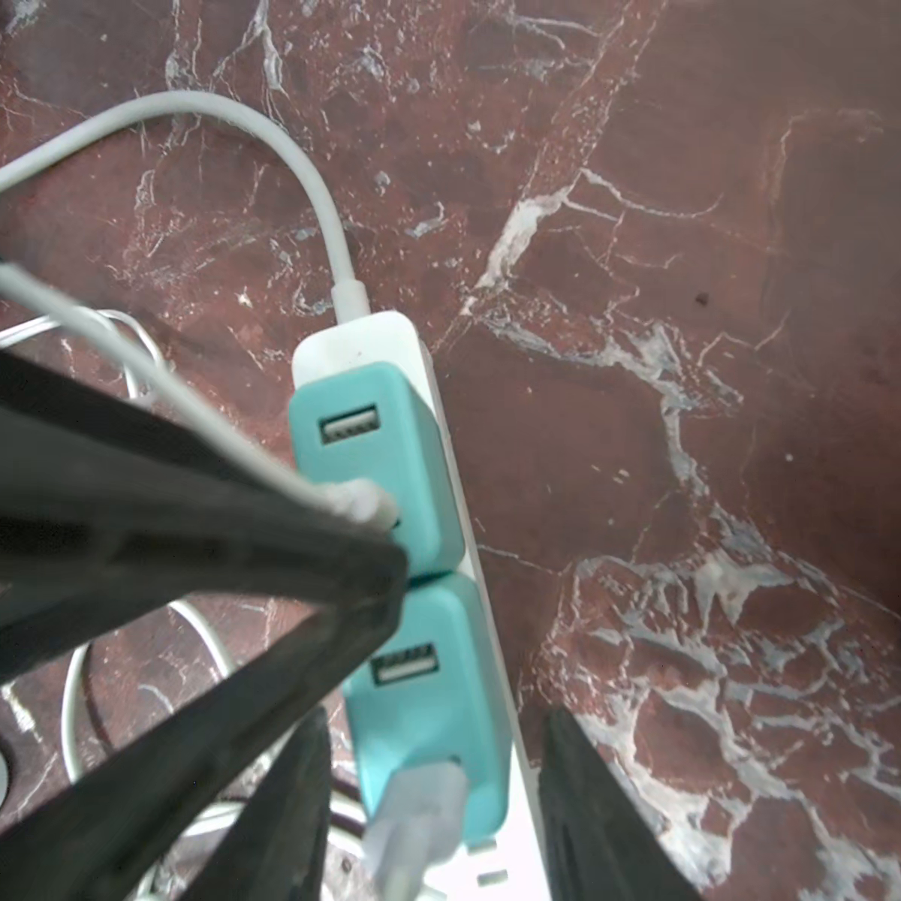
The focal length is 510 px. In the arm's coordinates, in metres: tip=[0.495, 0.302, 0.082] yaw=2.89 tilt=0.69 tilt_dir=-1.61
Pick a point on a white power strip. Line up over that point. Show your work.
White power strip: at (498, 871)
Going straight down, the gripper lands at: (435, 732)
Gap right in the image ≈ 0.009 m
Gap up in the image ≈ -0.040 m
Image right, in the arm's axes = (cos(yaw), sin(yaw)) = (cos(2.89), sin(2.89)) = (-0.969, 0.249)
Image up, in the arm's axes = (-sin(yaw), cos(yaw)) = (-0.249, -0.969)
Move = gap right × image right + gap up × image up = 0.009 × (-0.969, 0.249) + (-0.040) × (-0.249, -0.969) = (0.001, 0.041) m
Goal = tip + move = (0.495, 0.302) + (0.001, 0.041) = (0.496, 0.343) m
Length of the move = √(0.001² + 0.041²) = 0.041 m
Lined up before the move (within 0.02 m)? 0.041 ≥ 0.02, so no
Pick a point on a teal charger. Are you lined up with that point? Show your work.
Teal charger: at (363, 426)
Going straight down, the gripper lands at: (435, 732)
Gap right in the image ≈ -0.014 m
Gap up in the image ≈ 0.053 m
Image right, in the arm's axes = (cos(yaw), sin(yaw)) = (cos(2.89), sin(2.89)) = (-0.969, 0.249)
Image up, in the arm's axes = (-sin(yaw), cos(yaw)) = (-0.249, -0.969)
Move = gap right × image right + gap up × image up = -0.014 × (-0.969, 0.249) + 0.053 × (-0.249, -0.969) = (0.000, -0.055) m
Goal = tip + move = (0.495, 0.302) + (0.000, -0.055) = (0.495, 0.247) m
Length of the move = √(0.000² + (-0.055)²) = 0.055 m
Lined up (within 0.02 m)? 0.055 ≥ 0.02, so no
